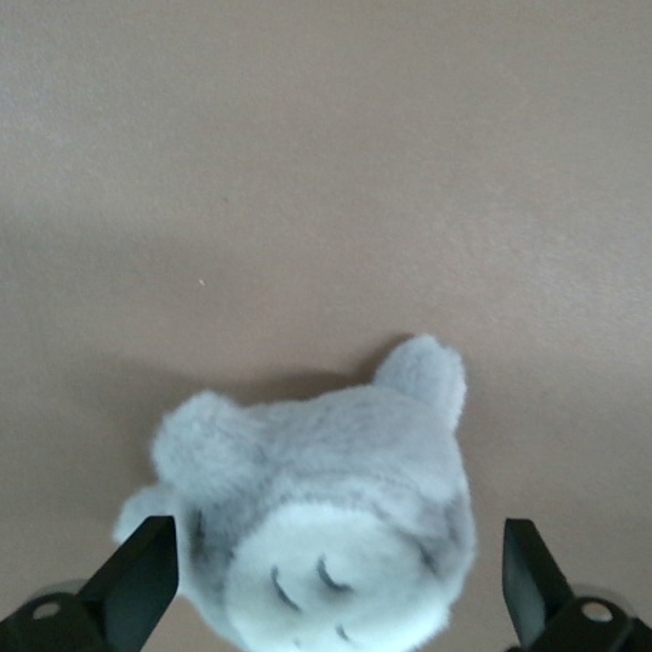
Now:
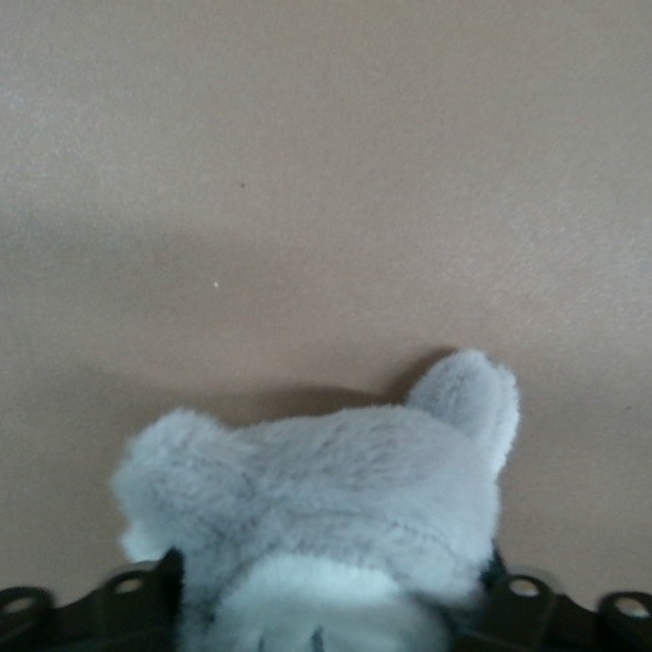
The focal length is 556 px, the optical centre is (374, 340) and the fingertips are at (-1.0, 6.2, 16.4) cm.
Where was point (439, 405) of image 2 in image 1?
[403, 380]
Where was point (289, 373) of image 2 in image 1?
[263, 357]
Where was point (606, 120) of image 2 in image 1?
[529, 154]
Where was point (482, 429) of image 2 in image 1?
[438, 397]
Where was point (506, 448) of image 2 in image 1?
[457, 412]
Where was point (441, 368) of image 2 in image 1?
[400, 350]
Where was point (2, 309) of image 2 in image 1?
[19, 298]
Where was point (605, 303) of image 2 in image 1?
[527, 305]
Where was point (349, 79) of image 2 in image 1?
[316, 114]
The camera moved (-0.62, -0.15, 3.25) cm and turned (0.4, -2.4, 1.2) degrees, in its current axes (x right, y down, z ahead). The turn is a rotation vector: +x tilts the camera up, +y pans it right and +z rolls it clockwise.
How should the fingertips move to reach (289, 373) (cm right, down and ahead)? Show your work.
Match in image 1: (263, 357)
Lens distortion: small
With the camera's turn undone = (263, 357) rotated by (-0.4, 2.4, -1.2) degrees = (287, 363)
Disparity in y = 363 - 373 = -10 px
Pixels from centre = 363 - 340 = 23 px
Depth = (focal length * move down - pixels from centre * move ahead) / disparity = (556 * (-0.15) - 23 * 3.25) / (-10) = (-83.4 - 74.75) / (-10) = -158.15 / (-10) = 15.8 cm
Right of the camera = (x - centre x) * depth / focal length = (289 - 374) * 15.8 / 556 = -2.4 cm
Down from the camera = (y - centre y) * depth / focal length = (373 - 340) * 15.8 / 556 = 0.9 cm
Offset = (right, down, depth) - fingertips = (-2.4, 0.9, 15.8) - (-1.0, 6.2, 16.4) = (-1.4, -5.3, -0.6) cm
Between the fingers? no
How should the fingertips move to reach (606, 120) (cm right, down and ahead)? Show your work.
Match in image 1: (529, 154)
Lens distortion: small
With the camera's turn undone = (529, 154) rotated by (-0.4, 2.4, -1.2) degrees = (550, 153)
Disparity in x = 550 - 606 = -56 px
Pixels from centre = 550 - 374 = 176 px
Depth = (focal length * move right - pixels from centre * move ahead) / disparity = (556 * (-0.62) - 176 * 3.25) / (-56) = (-344.72 - 572) / (-56) = -916.72 / (-56) = 16.4 cm
Right of the camera = (x - centre x) * depth / focal length = (606 - 374) * 16.4 / 556 = 6.8 cm
Down from the camera = (y - centre y) * depth / focal length = (120 - 340) * 16.4 / 556 = -6.5 cm
Offset = (right, down, depth) - fingertips = (6.8, -6.5, 16.4) - (-1.0, 6.2, 16.4) = (7.8, -12.7, 0.0) cm
Between the fingers? no
